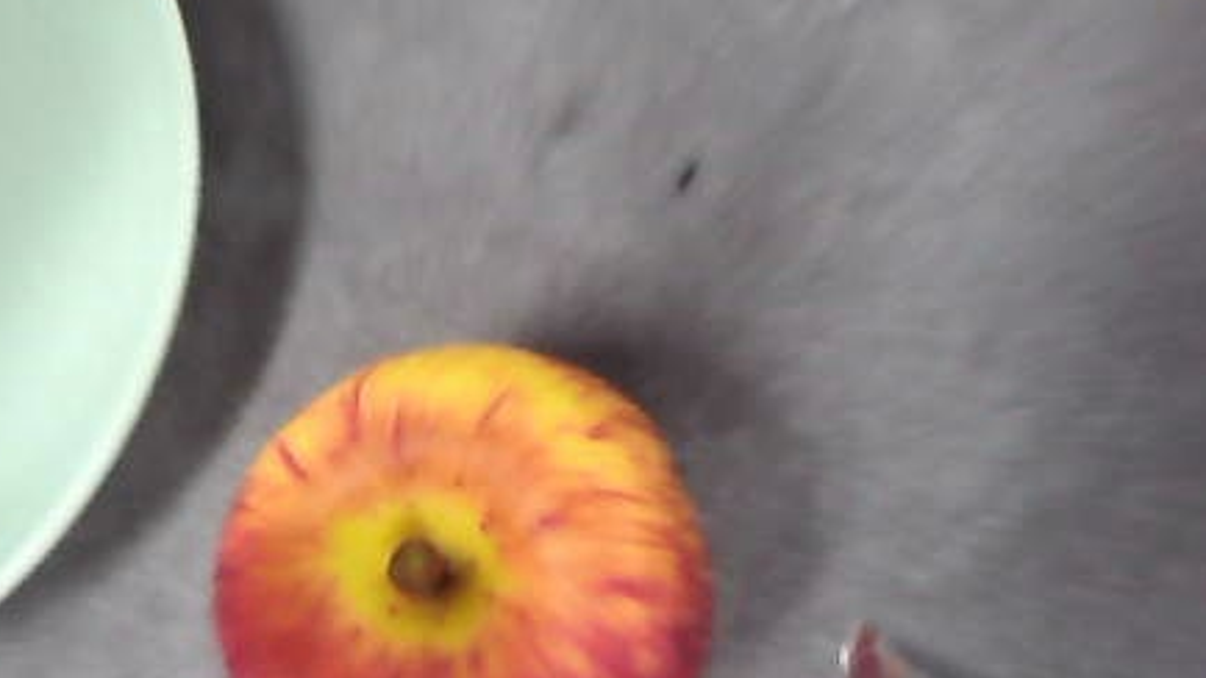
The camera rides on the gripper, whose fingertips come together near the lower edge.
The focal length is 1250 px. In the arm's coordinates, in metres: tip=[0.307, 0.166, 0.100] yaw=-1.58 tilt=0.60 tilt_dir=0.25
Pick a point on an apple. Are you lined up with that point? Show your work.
Apple: at (462, 584)
Where the gripper would land if lowered straight down: (453, 660)
Error right in the picture ~ 0.001 m
Error up in the picture ~ 0.010 m
Picture right, in the arm's axes = (cos(yaw), sin(yaw)) = (cos(-1.58), sin(-1.58)) = (-0.009, -1.000)
Picture up, in the arm's axes = (-sin(yaw), cos(yaw)) = (1.000, -0.009)
Move = error right * picture right + error up * picture up = 0.001 * (-0.009, -1.000) + 0.010 * (1.000, -0.009) = (0.010, -0.001) m
New position = tip + move = (0.307, 0.166) + (0.010, -0.001) = (0.317, 0.165) m
Distance to move = sqrt(0.010**2 + (-0.001)**2) = 0.010 m
Lined up (within 0.02 m)? 0.010 < 0.02, so yes
